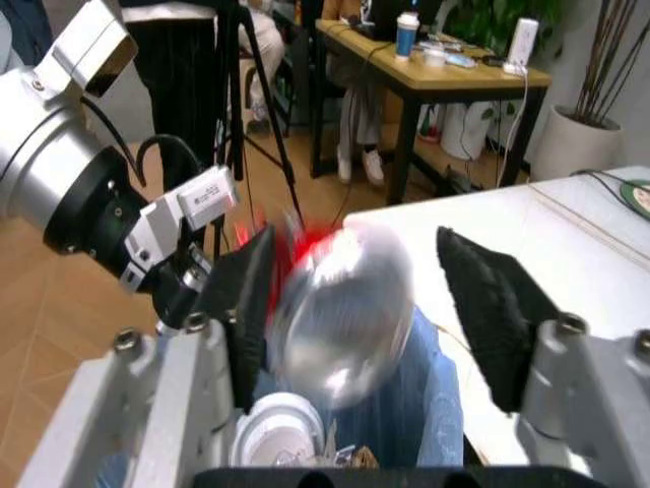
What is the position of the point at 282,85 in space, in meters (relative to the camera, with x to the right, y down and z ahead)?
(-0.332, -1.000, 2.734)

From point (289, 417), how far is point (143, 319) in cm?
126.8

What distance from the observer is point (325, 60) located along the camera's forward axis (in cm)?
203.3

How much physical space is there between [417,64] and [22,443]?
5.509 ft

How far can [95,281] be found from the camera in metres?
1.440

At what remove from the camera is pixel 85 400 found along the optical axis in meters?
0.066

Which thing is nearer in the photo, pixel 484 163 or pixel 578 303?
pixel 578 303

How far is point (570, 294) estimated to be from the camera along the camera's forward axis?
42.5cm

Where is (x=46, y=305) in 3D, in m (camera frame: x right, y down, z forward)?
(-1.129, 0.180, 1.327)

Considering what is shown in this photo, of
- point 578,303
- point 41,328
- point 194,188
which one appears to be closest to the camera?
point 194,188

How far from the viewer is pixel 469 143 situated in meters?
2.630

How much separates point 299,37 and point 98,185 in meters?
2.130

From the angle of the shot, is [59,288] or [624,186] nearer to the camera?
[624,186]

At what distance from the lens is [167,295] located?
0.772ft

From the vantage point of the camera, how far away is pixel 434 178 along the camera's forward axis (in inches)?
90.47

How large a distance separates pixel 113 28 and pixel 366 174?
209.3 cm

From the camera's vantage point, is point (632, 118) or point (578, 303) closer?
point (578, 303)

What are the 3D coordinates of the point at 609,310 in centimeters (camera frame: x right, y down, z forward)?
(36.2, 6.0, 41.1)

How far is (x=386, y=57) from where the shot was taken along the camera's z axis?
1.405 metres

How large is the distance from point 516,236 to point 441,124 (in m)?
2.637

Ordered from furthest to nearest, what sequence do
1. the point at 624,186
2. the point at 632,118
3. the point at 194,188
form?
the point at 632,118
the point at 624,186
the point at 194,188

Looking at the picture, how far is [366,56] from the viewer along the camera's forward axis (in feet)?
4.738

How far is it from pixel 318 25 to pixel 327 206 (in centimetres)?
77.3
